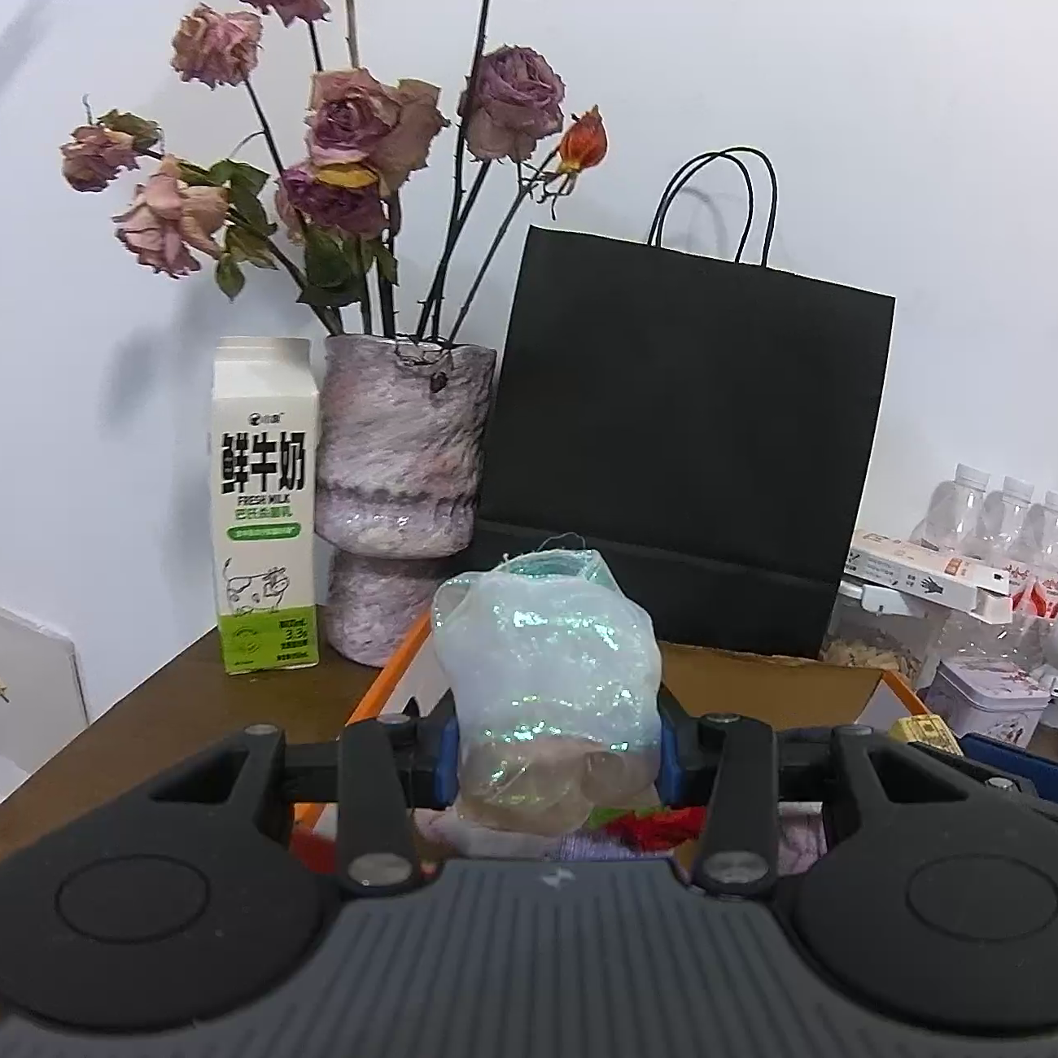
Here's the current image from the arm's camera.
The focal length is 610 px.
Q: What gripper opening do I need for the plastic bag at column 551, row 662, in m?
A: 0.042 m.
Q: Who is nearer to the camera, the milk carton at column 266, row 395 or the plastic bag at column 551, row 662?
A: The plastic bag.
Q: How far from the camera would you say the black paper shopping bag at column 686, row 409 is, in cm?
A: 37.6 cm.
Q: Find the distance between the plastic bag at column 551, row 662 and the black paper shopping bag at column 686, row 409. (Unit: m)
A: 0.290 m.
